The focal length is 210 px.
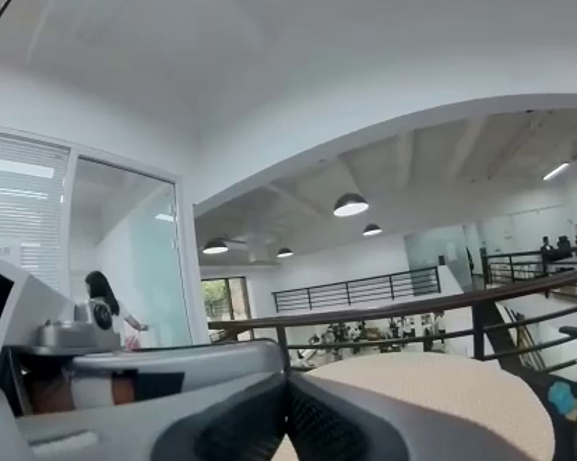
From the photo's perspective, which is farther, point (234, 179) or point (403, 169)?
point (403, 169)

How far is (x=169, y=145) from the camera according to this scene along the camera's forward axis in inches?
94.12

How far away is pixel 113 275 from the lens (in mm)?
1559

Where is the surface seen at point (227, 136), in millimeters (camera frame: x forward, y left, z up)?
(2561, 758, 1205)

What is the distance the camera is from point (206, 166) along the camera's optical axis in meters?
2.603

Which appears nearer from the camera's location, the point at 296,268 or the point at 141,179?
the point at 141,179

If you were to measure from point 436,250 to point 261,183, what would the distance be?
9.089m

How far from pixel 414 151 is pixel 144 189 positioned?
6.859 metres

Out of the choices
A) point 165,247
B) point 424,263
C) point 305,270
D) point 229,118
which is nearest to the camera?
point 165,247

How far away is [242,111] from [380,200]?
7.597 m

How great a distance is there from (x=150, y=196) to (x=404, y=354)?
2711 mm

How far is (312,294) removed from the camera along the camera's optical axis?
967.3cm

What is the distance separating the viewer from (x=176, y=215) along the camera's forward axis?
7.526ft

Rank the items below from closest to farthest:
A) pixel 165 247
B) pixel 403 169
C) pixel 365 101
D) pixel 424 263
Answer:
pixel 365 101, pixel 165 247, pixel 403 169, pixel 424 263

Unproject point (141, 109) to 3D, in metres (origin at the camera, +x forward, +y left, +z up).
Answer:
(2.115, 1.712, 1.518)

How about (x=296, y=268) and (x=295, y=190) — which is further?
(x=296, y=268)

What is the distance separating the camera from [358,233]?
28.862ft

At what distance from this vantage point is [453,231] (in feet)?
26.150

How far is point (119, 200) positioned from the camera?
5.796 ft

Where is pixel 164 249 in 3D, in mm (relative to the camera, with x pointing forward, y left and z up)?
(2109, 1368, -169)

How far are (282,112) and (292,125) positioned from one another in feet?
0.866

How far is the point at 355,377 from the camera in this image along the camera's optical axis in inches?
34.52

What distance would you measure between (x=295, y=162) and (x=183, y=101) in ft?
7.007
